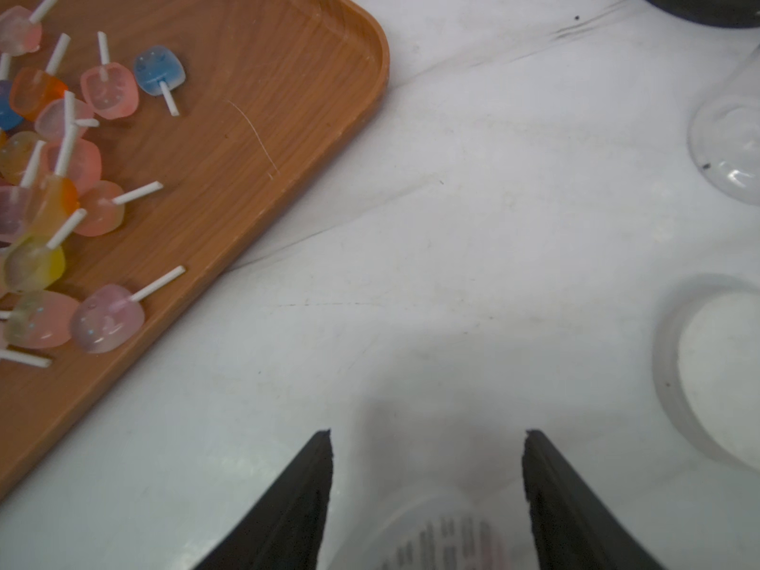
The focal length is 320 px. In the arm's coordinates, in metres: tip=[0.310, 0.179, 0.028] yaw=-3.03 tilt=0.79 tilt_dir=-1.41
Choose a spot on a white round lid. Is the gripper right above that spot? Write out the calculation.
White round lid: pixel (757, 381)
Where the gripper would land: (432, 446)
Gap right in the image ≈ 0.108 m
Gap up in the image ≈ 0.020 m
Image right, in the arm's axes = (cos(yaw), sin(yaw)) = (cos(-3.03), sin(-3.03)) = (-0.994, -0.111)
Image up, in the arm's axes = (-sin(yaw), cos(yaw)) = (0.111, -0.994)
Move = gap right * image right + gap up * image up = 0.108 * (-0.994, -0.111) + 0.020 * (0.111, -0.994) = (-0.105, -0.032) m
New position = tip + move = (0.310, 0.179) + (-0.105, -0.032) = (0.205, 0.147) m
Length of the move = sqrt((-0.105)^2 + (-0.032)^2) = 0.110 m
Lined up (within 0.02 m)? 0.110 >= 0.02, so no
